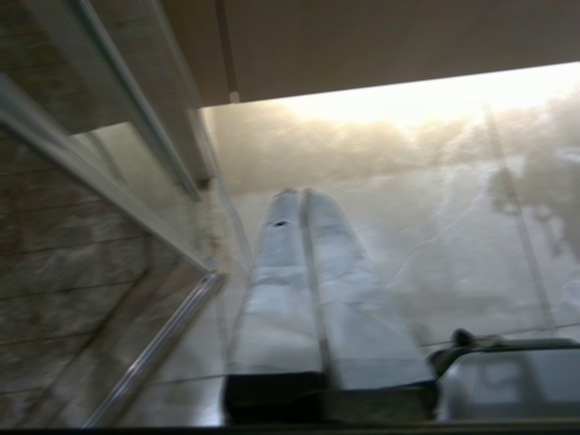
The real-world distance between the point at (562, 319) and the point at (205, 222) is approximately 0.657 m.
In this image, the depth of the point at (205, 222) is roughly 0.691 m.
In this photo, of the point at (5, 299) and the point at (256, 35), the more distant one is the point at (5, 299).
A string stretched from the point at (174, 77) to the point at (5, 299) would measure 0.511 m.
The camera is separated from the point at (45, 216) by 0.679 m.
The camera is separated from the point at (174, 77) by 0.414 m.
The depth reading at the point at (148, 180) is 0.374 m.
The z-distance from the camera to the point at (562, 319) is 0.721 m.
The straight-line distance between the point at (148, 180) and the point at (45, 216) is 0.435 m.
